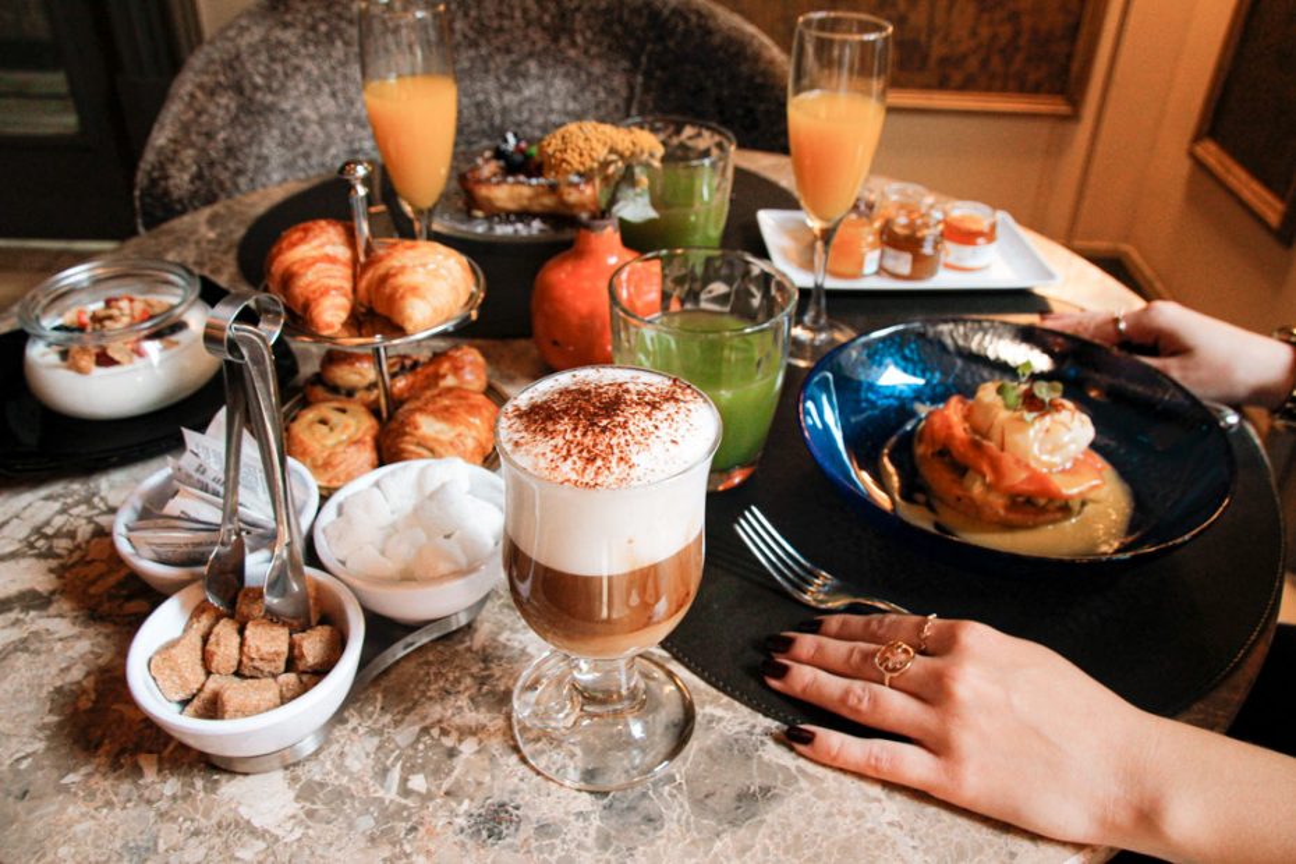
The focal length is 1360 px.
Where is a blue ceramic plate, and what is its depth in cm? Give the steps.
Pixel: (980, 353)
Endpoints: (804, 386), (1231, 457)
Size in the image = sqrt((1231 - 804)**2 + (457 - 386)**2) = 433 px
True size ~ 23.9 cm
Distance = focal length * true size / size in the image = 1360 * 23.9 / 433 = 75.1 cm
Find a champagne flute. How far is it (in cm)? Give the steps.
Pixel: (832, 141)
Endpoints: (813, 364), (843, 13)
Size in the image = sqrt((843 - 813)**2 + (364 - 13)**2) = 352 px
True size ~ 21.9 cm
Distance = focal length * true size / size in the image = 1360 * 21.9 / 352 = 84.6 cm
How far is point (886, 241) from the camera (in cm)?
93.3
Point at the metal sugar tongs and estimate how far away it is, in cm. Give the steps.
Pixel: (268, 445)
Endpoints: (240, 291), (276, 618)
Size in the image = sqrt((276 - 240)**2 + (618 - 291)**2) = 329 px
True size ~ 13.6 cm
Distance = focal length * true size / size in the image = 1360 * 13.6 / 329 = 56.2 cm
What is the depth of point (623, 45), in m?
1.259
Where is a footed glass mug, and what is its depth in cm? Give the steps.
Pixel: (605, 563)
Endpoints: (597, 789), (609, 367)
Size in the image = sqrt((609 - 597)**2 + (789 - 367)**2) = 422 px
True size ~ 17.2 cm
Distance = focal length * true size / size in the image = 1360 * 17.2 / 422 = 55.4 cm
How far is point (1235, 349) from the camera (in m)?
0.820
